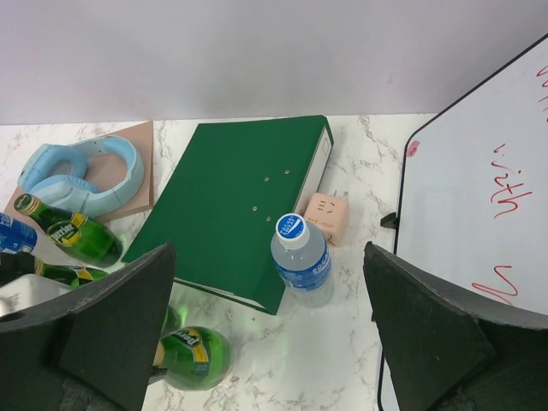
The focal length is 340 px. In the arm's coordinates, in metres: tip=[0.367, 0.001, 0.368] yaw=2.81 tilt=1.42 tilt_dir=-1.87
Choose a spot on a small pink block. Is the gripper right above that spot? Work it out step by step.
Small pink block: at (328, 217)
Where the gripper would land: (321, 357)
Gap right in the image ≈ 0.028 m
Gap up in the image ≈ 0.178 m
Image right, in the arm's axes = (cos(yaw), sin(yaw)) = (cos(2.81), sin(2.81)) = (-0.946, 0.326)
Image up, in the arm's axes = (-sin(yaw), cos(yaw)) = (-0.326, -0.946)
Move = gap right · image right + gap up · image up = 0.028 · (-0.946, 0.326) + 0.178 · (-0.326, -0.946) = (-0.085, -0.159) m
Goal = tip + move = (0.367, 0.001) + (-0.085, -0.159) = (0.282, -0.158) m
Distance to move = √((-0.085)² + (-0.159)²) = 0.180 m
Lined up (within 0.02 m)? 0.180 ≥ 0.02, so no
